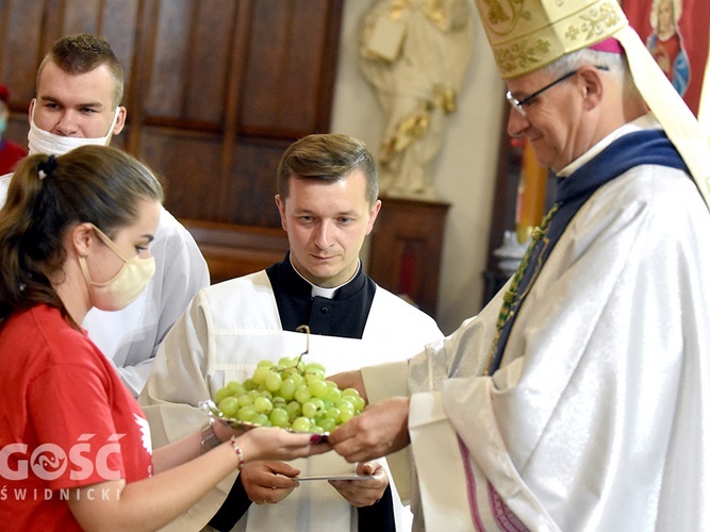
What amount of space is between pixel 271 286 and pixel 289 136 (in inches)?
214

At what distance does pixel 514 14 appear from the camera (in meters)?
2.39

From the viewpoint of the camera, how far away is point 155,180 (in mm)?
2084

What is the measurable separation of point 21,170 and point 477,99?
21.5 feet

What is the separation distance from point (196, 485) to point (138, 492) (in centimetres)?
11

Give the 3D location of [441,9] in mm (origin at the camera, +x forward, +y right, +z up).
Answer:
(7893, 664, 1979)

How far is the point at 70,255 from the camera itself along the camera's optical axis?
1.96m

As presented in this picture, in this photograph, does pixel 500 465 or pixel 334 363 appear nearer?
pixel 500 465

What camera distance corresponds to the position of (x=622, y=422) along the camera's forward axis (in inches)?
78.6

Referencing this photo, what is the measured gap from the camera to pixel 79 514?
6.05 feet

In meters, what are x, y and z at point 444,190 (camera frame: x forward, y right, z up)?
(8.29, 0.72, 0.61)

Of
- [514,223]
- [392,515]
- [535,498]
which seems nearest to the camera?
[535,498]

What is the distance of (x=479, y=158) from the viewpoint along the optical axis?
27.1ft

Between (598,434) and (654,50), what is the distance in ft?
11.1

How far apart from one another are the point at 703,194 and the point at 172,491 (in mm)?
1242

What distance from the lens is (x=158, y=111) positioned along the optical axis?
821 cm

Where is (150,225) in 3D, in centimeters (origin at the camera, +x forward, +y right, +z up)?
(204, -41, 8)

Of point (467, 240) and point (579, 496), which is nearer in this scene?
point (579, 496)

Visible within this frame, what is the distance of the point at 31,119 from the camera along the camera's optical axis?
3304mm

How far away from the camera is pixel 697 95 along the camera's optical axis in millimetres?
4810

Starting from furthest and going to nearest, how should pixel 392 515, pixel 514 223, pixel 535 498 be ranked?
pixel 514 223 → pixel 392 515 → pixel 535 498

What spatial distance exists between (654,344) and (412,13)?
623 cm

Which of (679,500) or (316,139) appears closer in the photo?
(679,500)
